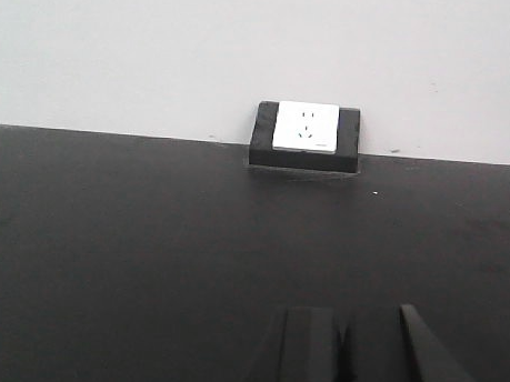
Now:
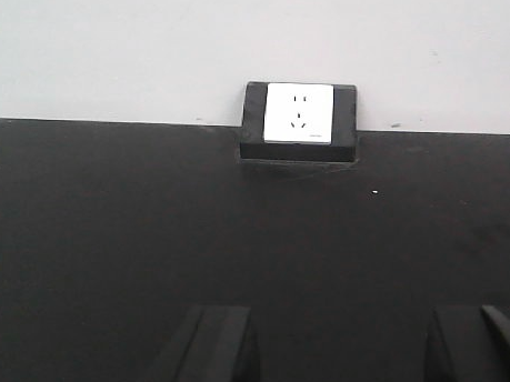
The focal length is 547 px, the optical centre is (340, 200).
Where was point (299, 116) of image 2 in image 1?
[306, 128]
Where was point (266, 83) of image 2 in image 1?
[277, 102]
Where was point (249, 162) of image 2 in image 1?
[257, 167]
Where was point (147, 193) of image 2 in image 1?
[160, 181]
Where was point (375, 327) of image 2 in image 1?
[373, 280]
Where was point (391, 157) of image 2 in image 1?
[391, 171]
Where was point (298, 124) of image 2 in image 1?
[305, 135]
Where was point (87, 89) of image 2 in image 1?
[112, 102]
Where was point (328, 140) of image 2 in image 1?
[332, 149]
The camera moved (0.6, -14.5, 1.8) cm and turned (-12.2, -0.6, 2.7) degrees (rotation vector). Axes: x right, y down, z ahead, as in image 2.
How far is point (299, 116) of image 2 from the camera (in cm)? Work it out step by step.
Match in image 1: (306, 128)
Lens distortion: small
Corrected for the turn = (306, 128) rotated by (12.2, 0.6, -2.7) degrees = (304, 6)
Shift in y = 6 − 116 = -110 px
Pixels from centre = 6 − 200 = -194 px
Depth = (focal length × move down − pixels from centre × move ahead) / shift = (547 × (-14.5) − (-194) × 1.8) / (-110) = (-7931.5 − (-349.2)) / (-110) = -7582.3 / (-110) = 68.9 cm
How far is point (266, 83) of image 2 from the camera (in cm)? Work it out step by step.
Match in image 1: (277, 102)
Lens distortion: small
Corrected for the turn = (277, 102) rotated by (12.2, 0.6, -2.7) degrees = (271, -21)
Shift in y = -21 − 83 = -104 px
Pixels from centre = -21 − 200 = -221 px
Depth = (focal length × move down − pixels from centre × move ahead) / shift = (547 × (-14.5) − (-221) × 1.8) / (-104) = (-7931.5 − (-397.8)) / (-104) = -7533.7 / (-104) = 72.4 cm
